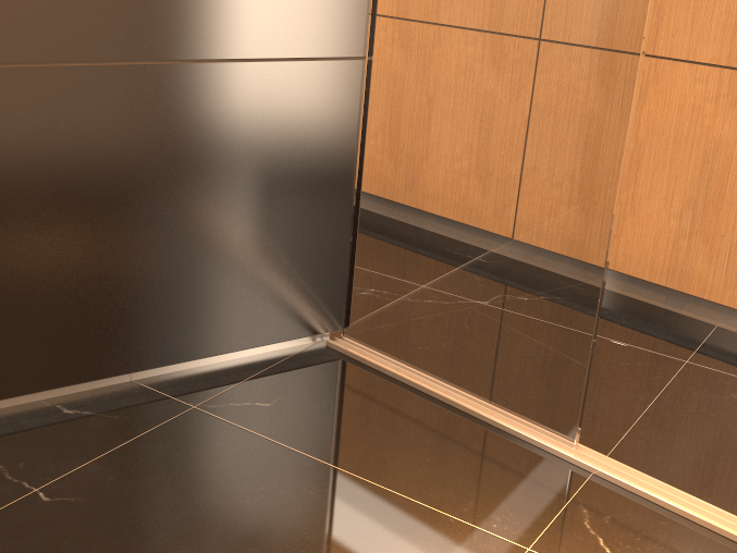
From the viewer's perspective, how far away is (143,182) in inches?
101

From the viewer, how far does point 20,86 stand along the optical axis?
227 centimetres

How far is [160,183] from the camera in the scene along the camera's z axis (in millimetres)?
2585

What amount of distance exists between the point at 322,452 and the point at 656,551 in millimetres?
836

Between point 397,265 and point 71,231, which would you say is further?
point 397,265

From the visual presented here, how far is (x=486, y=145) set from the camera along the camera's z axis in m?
2.62

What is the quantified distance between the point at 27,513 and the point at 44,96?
987 mm

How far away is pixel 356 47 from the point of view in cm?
283

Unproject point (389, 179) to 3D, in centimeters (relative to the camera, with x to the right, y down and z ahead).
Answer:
(6, -29, 288)

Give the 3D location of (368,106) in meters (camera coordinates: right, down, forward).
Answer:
(0.00, -0.51, 2.88)

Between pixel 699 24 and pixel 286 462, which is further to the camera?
pixel 699 24

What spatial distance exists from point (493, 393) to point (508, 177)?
623 mm

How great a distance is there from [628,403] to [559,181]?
2.73 feet

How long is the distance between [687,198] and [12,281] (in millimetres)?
2371

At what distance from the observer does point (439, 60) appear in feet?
8.76

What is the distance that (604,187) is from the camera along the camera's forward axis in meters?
2.41

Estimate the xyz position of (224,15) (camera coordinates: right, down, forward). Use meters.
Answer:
(-0.38, -0.70, 2.54)

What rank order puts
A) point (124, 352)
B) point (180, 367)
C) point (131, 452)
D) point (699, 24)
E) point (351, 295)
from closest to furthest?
point (131, 452) < point (124, 352) < point (180, 367) < point (351, 295) < point (699, 24)

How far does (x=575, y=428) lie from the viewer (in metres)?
2.61

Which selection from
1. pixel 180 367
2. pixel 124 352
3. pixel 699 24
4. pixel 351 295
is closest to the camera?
pixel 124 352

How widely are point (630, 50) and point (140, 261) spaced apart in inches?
54.3

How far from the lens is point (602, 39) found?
2.33 m
